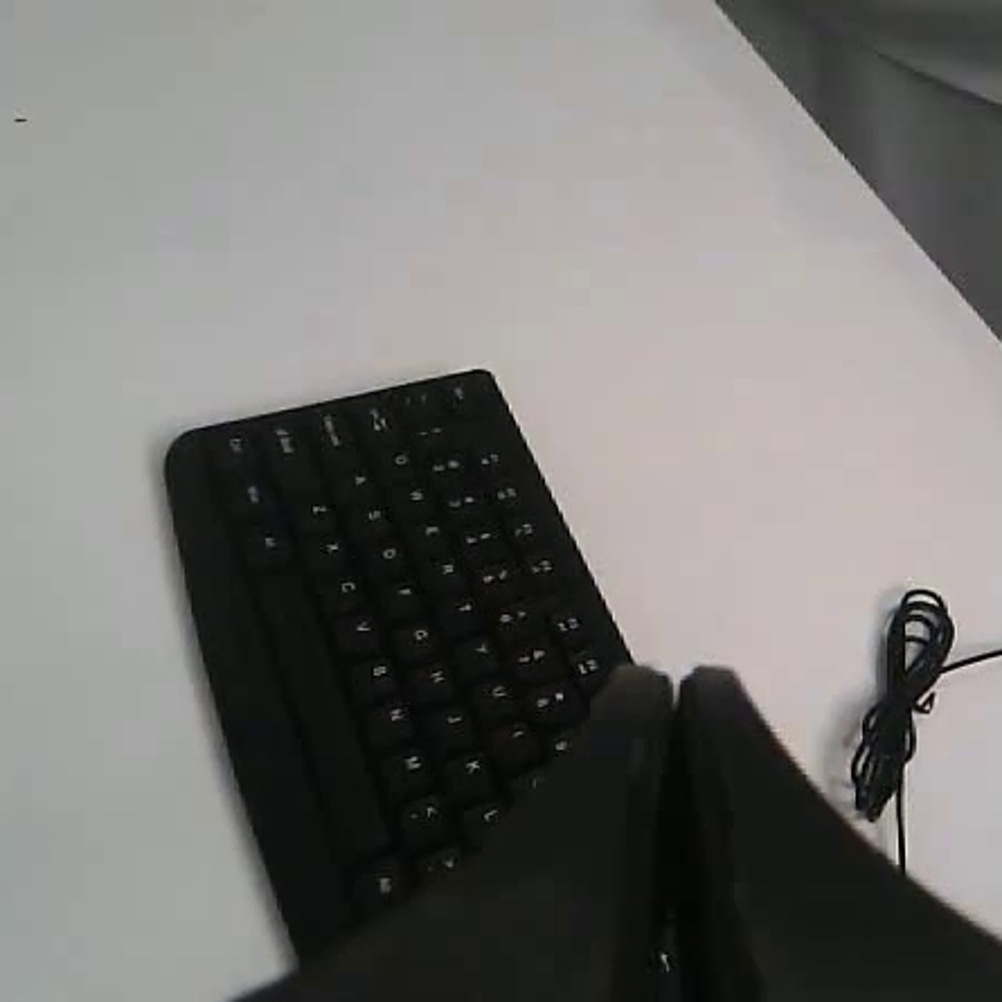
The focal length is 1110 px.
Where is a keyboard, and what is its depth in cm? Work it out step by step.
Pixel: (408, 640)
Endpoints: (218, 704), (591, 580)
Size in pixels = √((591 - 218)² + (704 - 580)²) = 393 px
Real size ≈ 14.5 cm
Depth = focal length · real size / size in pixels = 1110 · 14.5 / 393 = 41.0 cm
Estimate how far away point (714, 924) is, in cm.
7.0
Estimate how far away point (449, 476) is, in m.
0.464
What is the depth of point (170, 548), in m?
0.435
